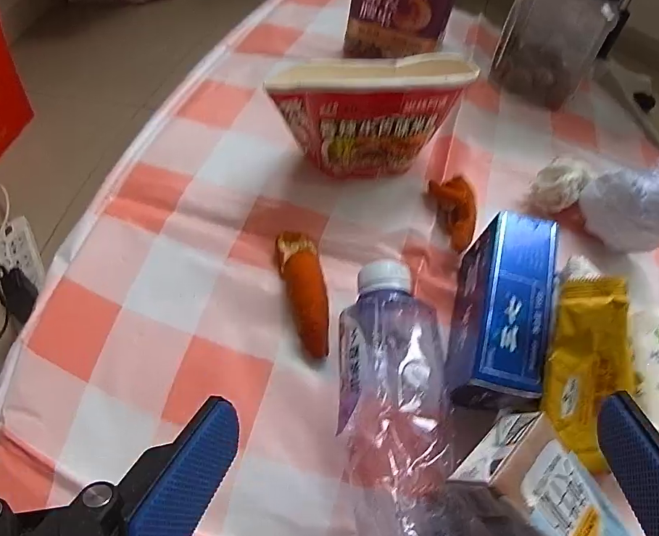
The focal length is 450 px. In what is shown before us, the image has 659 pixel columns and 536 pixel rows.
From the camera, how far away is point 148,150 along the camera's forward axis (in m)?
0.346

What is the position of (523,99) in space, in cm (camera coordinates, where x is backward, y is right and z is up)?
(-40.5, 19.3, 17.6)

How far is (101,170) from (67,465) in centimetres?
58.6

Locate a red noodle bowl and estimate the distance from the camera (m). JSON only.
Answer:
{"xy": [370, 116], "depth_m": 0.282}

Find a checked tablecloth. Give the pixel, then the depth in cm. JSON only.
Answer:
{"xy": [152, 319], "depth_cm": 27.5}

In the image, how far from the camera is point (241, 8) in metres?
0.965

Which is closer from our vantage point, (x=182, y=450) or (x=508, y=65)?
(x=182, y=450)

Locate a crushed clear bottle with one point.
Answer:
(399,413)

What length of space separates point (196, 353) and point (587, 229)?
316 mm

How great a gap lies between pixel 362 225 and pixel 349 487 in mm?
176

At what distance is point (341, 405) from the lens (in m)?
0.226

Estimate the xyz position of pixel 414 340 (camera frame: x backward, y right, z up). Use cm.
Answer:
(-23.3, 4.5, -3.9)

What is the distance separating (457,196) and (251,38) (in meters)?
0.293

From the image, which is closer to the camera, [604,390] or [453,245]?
[604,390]

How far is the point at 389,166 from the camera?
325 millimetres

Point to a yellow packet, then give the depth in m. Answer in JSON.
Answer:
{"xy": [587, 363], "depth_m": 0.215}

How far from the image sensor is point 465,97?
0.391 metres

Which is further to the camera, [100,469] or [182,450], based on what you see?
[100,469]

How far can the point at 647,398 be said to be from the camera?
0.209 meters

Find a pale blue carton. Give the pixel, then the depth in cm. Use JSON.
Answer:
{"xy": [551, 515], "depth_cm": 16.7}

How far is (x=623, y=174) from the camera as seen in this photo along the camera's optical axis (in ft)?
0.920

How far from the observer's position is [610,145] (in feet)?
1.257

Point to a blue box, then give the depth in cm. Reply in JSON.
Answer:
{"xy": [507, 312], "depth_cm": 22.5}
